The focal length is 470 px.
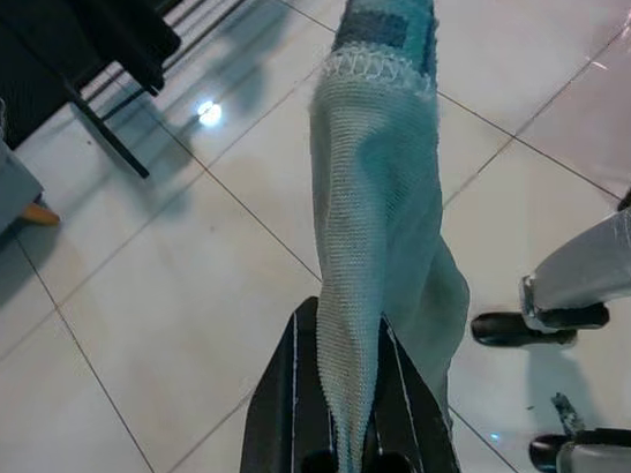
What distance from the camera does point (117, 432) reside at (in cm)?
96.5

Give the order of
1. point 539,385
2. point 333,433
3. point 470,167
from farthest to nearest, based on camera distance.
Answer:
point 470,167
point 539,385
point 333,433

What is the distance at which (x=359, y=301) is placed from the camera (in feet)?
0.225

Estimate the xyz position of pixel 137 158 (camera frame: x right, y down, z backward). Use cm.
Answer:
(-48.9, -21.4, -127.1)

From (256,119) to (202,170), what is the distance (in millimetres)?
201

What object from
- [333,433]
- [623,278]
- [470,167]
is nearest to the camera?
[333,433]

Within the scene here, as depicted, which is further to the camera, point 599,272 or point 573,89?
point 573,89

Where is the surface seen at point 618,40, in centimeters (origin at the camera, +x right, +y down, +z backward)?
(72.4, -46.7, -115.2)

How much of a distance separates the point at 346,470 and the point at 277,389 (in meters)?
0.016

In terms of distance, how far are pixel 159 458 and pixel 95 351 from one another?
29.1 cm

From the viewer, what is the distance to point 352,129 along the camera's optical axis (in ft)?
0.230

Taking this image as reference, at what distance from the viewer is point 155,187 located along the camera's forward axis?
3.996ft

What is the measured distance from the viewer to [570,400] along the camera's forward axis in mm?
849

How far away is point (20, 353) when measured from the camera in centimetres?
108.0

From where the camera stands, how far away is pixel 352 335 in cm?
6.9

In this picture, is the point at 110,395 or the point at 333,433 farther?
the point at 110,395

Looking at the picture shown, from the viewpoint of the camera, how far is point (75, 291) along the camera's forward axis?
3.692 feet

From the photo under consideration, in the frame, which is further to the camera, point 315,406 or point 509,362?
point 509,362

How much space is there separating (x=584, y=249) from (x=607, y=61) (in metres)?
0.762

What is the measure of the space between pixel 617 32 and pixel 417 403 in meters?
1.401

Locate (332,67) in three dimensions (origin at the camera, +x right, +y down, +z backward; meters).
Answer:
(0.003, -0.026, -0.072)

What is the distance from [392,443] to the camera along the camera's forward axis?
0.209 feet
